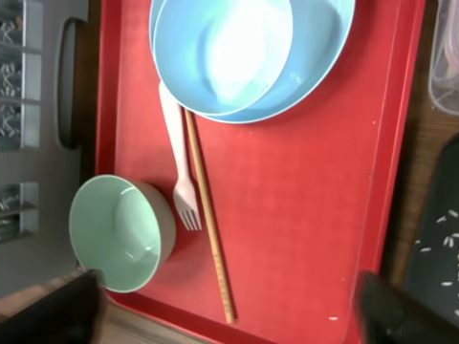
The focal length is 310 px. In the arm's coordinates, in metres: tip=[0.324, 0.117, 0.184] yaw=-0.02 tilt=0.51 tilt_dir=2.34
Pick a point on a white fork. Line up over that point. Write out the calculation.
White fork: pixel (185, 194)
Spot straight below the gripper: (310, 195)
Gap right in the image: about -0.123 m
Gap up in the image: about -0.005 m
Image right, in the arm's axes = (cos(yaw), sin(yaw)) = (cos(-0.02), sin(-0.02)) = (1.000, -0.020)
Image up, in the arm's axes = (-sin(yaw), cos(yaw)) = (0.020, 1.000)
Move = gap right * image right + gap up * image up = -0.123 * (1.000, -0.020) + (-0.005) * (0.020, 1.000) = (-0.123, -0.003) m
Target = tip + move = (0.324, 0.117) + (-0.123, -0.003) = (0.201, 0.114) m
Length of the move = sqrt((-0.123)^2 + (-0.003)^2) = 0.123 m
Lined up to begin with (within 0.02 m)? 0.123 >= 0.02, so no
